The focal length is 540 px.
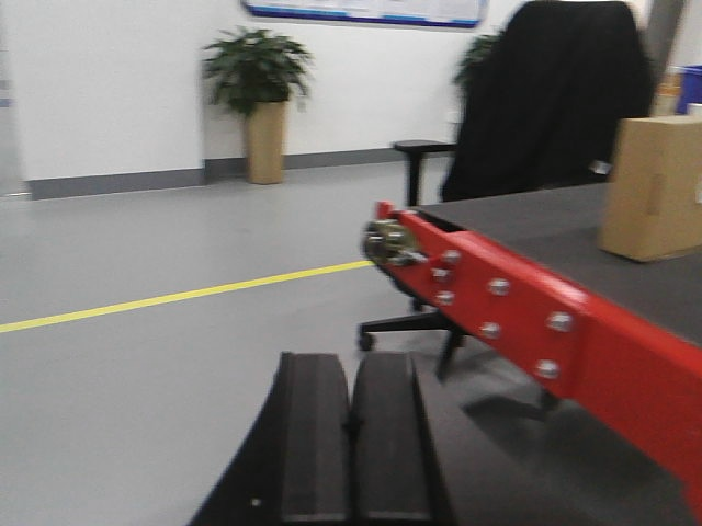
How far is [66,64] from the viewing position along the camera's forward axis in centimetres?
308.6

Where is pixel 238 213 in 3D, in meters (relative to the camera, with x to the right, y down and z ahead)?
(-0.645, -0.185, 3.017)

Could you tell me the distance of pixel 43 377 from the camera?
1623 millimetres

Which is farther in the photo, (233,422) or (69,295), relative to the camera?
(69,295)

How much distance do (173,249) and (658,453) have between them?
7.662 feet

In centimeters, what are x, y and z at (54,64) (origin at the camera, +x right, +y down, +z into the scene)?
(-169.6, -103.4, 307.0)

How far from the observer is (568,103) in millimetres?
1542

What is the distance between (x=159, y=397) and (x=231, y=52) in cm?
231.5

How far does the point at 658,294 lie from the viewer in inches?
23.64

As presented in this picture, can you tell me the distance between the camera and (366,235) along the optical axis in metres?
0.827

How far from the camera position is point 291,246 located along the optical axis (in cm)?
263.3

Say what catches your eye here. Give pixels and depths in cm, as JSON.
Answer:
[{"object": "package", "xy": [657, 186], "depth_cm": 69.9}]

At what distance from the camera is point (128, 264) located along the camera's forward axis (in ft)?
7.747

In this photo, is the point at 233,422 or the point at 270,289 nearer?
the point at 233,422

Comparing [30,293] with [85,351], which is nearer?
[85,351]

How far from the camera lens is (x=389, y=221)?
0.812 m

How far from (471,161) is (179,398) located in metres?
1.148

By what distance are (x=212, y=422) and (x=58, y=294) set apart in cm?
101.7
